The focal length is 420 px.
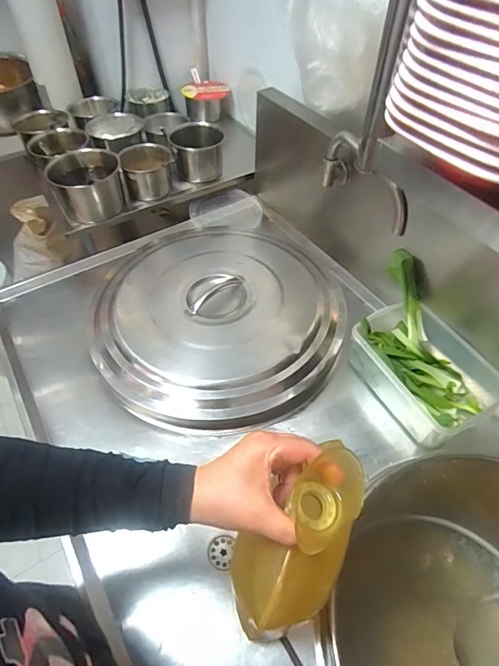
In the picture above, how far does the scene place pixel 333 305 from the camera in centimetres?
76.7

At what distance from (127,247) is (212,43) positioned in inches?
27.33

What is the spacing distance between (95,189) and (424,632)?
3.239 ft

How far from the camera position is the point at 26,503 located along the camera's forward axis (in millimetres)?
333

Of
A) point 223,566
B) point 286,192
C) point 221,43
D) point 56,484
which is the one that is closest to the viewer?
point 56,484

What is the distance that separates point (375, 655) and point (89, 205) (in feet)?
3.126

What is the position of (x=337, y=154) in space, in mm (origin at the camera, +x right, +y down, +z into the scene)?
(151, -307, 704)

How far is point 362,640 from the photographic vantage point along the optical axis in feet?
2.346

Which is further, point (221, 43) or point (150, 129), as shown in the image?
point (221, 43)

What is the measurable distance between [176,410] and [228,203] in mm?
573

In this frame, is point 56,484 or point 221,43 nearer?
point 56,484

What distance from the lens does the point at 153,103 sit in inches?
43.70

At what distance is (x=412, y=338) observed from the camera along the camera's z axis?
711 mm

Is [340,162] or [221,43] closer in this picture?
[340,162]

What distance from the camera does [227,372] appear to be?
0.663m

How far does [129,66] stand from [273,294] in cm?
100.0

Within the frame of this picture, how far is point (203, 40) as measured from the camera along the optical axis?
117.5 centimetres

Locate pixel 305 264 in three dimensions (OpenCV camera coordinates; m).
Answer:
(0.114, -0.142, 0.849)

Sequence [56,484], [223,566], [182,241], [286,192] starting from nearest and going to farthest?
1. [56,484]
2. [223,566]
3. [182,241]
4. [286,192]

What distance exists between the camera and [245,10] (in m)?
1.011

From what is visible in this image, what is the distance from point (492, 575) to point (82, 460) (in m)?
0.750

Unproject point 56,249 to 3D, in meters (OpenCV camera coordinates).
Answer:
(-0.561, -0.244, 1.210)

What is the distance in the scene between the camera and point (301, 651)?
0.502 metres
